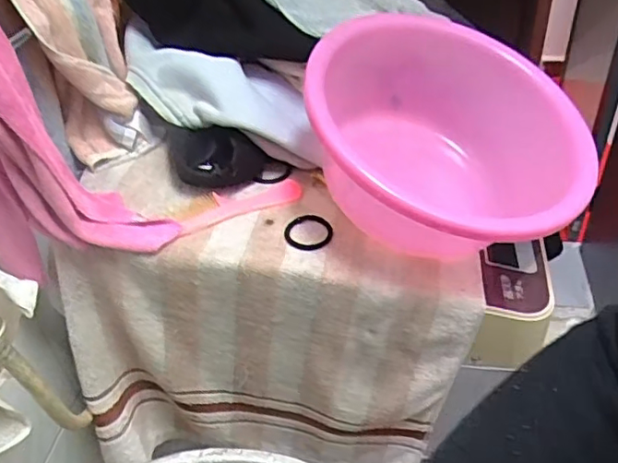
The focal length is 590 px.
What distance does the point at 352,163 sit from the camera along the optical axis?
565mm

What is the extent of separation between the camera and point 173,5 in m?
0.818

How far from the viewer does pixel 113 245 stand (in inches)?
25.43

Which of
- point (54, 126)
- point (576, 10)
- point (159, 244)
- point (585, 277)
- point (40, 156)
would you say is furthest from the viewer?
point (576, 10)

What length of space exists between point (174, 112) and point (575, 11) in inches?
81.22

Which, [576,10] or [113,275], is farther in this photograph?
[576,10]

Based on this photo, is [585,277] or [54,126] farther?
[585,277]

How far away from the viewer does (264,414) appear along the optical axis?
814mm

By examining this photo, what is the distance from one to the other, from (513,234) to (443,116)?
27.6 cm

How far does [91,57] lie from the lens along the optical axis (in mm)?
706

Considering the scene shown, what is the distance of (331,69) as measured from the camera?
0.721m

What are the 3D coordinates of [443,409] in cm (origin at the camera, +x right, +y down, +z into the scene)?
(17.1, 22.7, 74.8)

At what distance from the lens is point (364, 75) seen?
0.742 m

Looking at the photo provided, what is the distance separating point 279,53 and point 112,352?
0.440 meters

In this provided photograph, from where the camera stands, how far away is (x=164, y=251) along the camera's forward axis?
2.160ft

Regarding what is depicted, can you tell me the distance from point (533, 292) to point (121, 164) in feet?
1.726

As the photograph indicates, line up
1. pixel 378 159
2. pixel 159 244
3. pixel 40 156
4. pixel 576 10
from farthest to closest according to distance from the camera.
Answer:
pixel 576 10, pixel 378 159, pixel 159 244, pixel 40 156

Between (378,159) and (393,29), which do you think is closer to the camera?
(393,29)

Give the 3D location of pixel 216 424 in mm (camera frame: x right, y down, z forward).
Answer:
(-132, 274, 834)

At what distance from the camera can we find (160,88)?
75.9 cm

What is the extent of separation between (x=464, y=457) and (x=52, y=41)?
60.5 centimetres

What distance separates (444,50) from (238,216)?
328 mm

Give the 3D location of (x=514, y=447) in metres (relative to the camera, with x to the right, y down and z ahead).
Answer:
(0.098, 0.104, 0.281)
